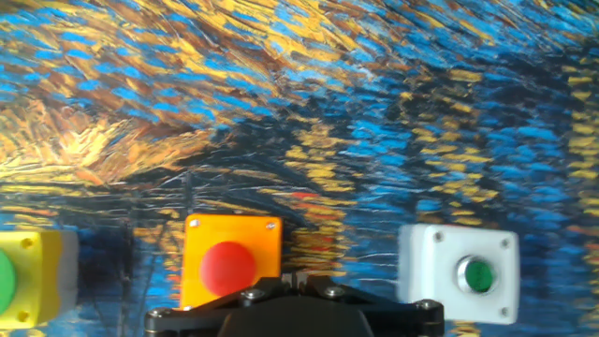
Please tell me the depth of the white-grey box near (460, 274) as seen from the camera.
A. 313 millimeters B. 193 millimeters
A
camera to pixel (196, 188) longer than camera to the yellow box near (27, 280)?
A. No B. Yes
B
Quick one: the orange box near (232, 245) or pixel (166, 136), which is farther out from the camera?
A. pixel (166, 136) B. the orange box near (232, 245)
A
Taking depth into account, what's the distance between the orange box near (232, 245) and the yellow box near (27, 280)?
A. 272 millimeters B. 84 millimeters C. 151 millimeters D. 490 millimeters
C
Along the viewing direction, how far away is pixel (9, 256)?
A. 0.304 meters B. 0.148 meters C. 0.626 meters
A
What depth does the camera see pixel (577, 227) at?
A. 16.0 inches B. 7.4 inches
A
